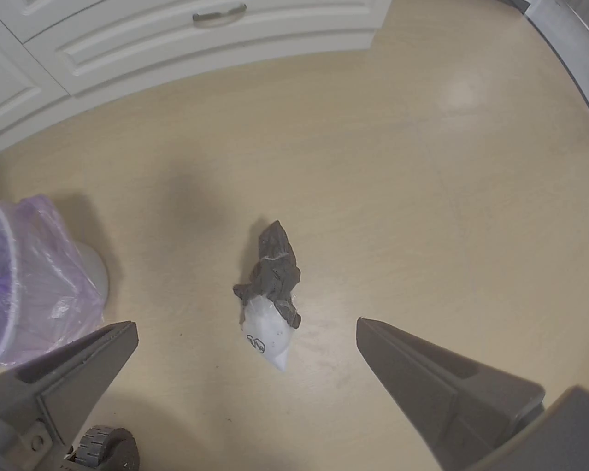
Q1. What's the range from the camera to the point at (117, 66)? Report lengths in cm. Just the number.
A1. 34.6

Q2. Camera-wise, the point at (311, 380) or the point at (352, 187), which is closer?
A2. point at (311, 380)

Q3. Estimate the camera's range to the point at (396, 90). Report lengths in cm. Just the number.
A3. 54.5

